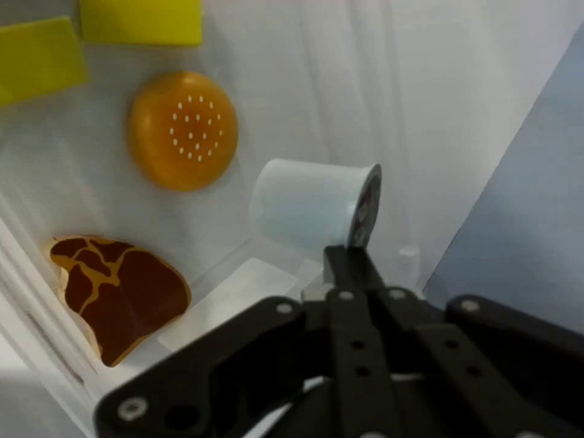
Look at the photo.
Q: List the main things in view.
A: toy bun, toy steak, yellow blocks, white cup-like object, black gripper
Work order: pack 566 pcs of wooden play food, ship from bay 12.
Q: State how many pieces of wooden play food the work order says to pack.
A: 566 pcs
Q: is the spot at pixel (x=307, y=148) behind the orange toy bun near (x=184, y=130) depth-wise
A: yep
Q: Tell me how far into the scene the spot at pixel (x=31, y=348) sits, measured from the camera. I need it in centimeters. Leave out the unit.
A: 23.0
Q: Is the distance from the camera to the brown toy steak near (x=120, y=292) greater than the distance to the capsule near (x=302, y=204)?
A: yep
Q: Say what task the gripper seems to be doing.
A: picking up or placing an object
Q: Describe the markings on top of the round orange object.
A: It has small white spots that look like sesame seeds.
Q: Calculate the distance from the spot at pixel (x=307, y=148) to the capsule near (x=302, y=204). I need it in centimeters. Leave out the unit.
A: 18.4
